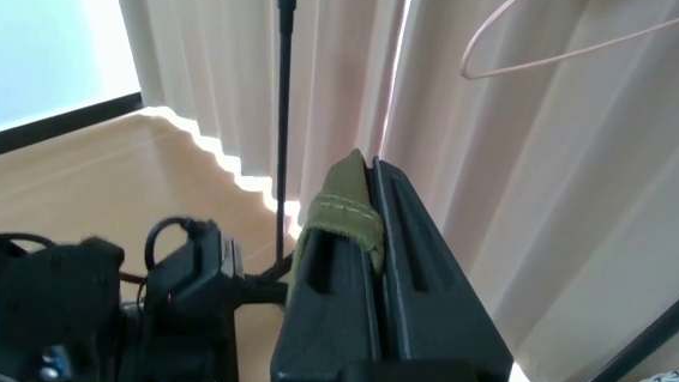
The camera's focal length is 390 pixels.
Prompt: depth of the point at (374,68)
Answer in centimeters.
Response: 73.3 cm

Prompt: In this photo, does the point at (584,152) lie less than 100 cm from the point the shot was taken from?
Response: yep

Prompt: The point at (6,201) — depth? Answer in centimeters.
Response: 127.1 cm

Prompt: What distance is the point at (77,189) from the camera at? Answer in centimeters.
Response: 132.6 cm

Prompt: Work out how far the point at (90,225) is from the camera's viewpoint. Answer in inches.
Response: 47.9 in

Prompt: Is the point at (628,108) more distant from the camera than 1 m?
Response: nope

